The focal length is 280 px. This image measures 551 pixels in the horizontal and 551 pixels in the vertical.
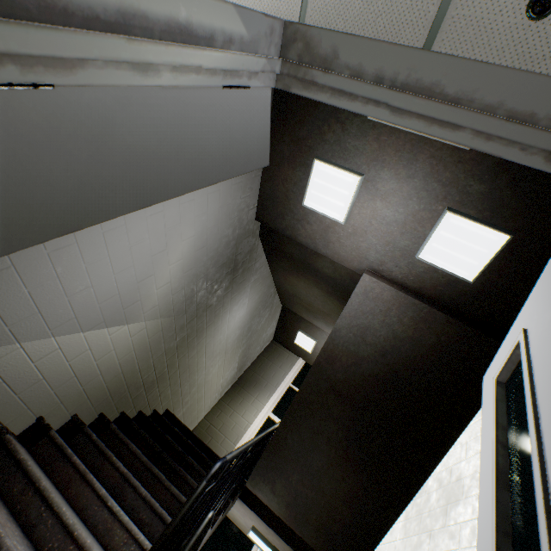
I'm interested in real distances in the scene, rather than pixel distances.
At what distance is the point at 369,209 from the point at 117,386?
10.1 ft

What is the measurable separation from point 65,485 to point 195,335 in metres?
1.94

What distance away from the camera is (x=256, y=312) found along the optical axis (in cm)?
538

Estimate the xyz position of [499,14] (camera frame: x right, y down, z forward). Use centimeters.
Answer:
(132, -154, 162)

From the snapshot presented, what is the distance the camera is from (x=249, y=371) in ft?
22.1

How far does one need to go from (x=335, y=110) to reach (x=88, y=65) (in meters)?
2.17

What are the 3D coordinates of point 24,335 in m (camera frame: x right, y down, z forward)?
(-1.60, 0.38, 1.76)

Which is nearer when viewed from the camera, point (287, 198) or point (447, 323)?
point (447, 323)

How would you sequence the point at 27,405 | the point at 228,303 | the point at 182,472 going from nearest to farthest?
1. the point at 27,405
2. the point at 182,472
3. the point at 228,303

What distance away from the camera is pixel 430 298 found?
2.73 metres

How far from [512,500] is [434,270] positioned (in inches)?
80.3

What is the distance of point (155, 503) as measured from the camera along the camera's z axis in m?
2.14

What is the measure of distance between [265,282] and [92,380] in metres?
3.00

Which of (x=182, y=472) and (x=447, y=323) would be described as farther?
(x=182, y=472)

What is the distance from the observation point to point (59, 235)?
2.66 feet

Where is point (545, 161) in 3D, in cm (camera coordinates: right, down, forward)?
(95, -40, 97)

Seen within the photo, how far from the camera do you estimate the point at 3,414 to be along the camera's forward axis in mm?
1901

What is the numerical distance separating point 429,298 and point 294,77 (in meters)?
2.36

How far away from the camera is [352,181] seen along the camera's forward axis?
2.56 metres

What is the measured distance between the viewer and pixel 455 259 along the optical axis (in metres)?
2.39

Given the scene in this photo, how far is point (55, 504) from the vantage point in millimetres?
1604

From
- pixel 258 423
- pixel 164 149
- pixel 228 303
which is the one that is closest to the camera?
pixel 164 149

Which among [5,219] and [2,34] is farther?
[5,219]
